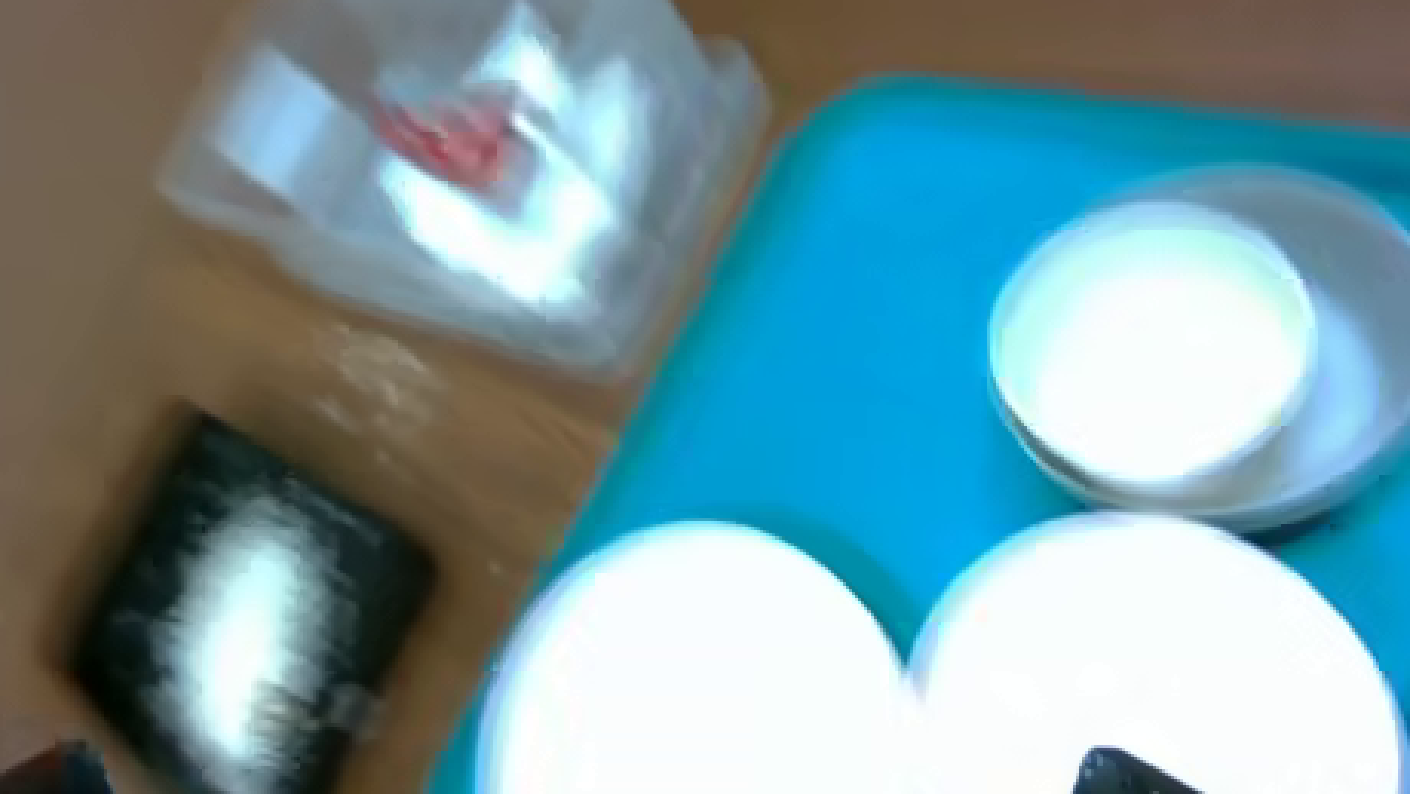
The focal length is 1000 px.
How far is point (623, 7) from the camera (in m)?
0.441
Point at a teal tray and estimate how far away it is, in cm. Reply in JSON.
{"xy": [816, 427], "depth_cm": 41.3}
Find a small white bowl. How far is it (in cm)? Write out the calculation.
Position in the image: (1150, 317)
Endpoints: (1037, 249), (1274, 433)
Size in pixels = √((1274 − 1037)² + (433 − 249)²) = 300 px
Real size ≈ 7.9 cm
Distance from the camera = focal length × real size / size in pixels = 1000 × 7.9 / 300 = 26.3 cm
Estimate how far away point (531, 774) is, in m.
0.418
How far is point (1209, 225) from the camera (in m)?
0.263
